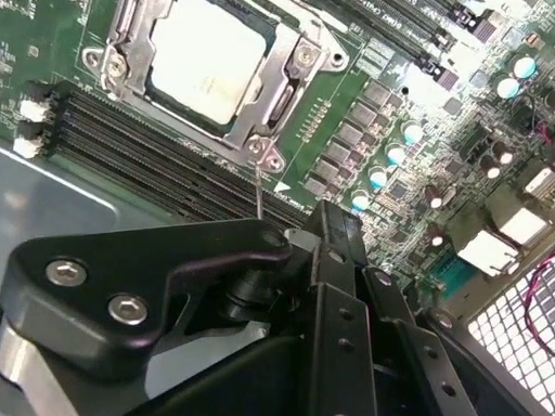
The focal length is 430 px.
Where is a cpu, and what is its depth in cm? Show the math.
Position in the image: (204, 56)
Edge pixels: (156, 29), (247, 83)
Apparent size = √((247 - 156)² + (83 - 29)²) = 106 px
Physical size ≈ 4.3 cm
Depth = focal length · physical size / apparent size = 430 · 4.3 / 106 = 17.4 cm
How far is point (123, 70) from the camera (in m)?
0.189
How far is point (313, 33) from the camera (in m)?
0.177
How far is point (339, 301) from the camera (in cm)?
9.7
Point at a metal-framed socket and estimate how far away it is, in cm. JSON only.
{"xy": [272, 93], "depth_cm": 18.8}
